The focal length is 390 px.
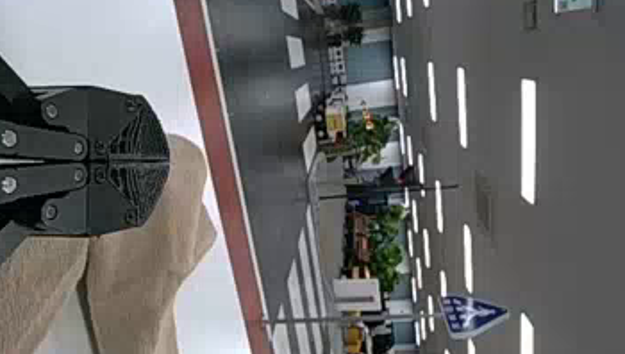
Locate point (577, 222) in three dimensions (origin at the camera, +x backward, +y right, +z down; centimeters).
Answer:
(-318.8, 213.6, 36.5)

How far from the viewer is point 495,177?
5.06m

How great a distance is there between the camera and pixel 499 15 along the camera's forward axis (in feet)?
14.10

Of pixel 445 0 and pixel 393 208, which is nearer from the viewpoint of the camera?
pixel 445 0

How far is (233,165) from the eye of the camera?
10.435ft

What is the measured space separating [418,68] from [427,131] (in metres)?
1.63

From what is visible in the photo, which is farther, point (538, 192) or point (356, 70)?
point (356, 70)

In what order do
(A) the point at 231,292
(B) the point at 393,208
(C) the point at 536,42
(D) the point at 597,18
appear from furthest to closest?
(B) the point at 393,208
(C) the point at 536,42
(D) the point at 597,18
(A) the point at 231,292

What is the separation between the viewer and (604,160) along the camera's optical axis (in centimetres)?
273.8

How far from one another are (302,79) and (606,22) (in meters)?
5.57

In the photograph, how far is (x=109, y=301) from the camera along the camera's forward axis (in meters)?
0.29

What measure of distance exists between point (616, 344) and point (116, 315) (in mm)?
3644

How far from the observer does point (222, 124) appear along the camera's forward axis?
3.02 metres

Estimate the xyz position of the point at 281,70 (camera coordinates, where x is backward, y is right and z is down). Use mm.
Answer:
(-5595, -459, -1559)

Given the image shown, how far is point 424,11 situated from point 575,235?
21.499ft

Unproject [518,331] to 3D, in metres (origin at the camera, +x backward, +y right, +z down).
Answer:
(-4.765, 2.467, 1.848)

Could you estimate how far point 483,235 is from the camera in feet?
19.18

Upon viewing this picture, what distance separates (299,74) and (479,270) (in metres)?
4.56

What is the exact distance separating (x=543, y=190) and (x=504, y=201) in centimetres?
110.1

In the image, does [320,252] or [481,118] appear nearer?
[481,118]

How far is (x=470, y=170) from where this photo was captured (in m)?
6.22

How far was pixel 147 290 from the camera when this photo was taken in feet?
0.98

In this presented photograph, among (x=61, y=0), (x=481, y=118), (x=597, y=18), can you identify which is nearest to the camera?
(x=61, y=0)
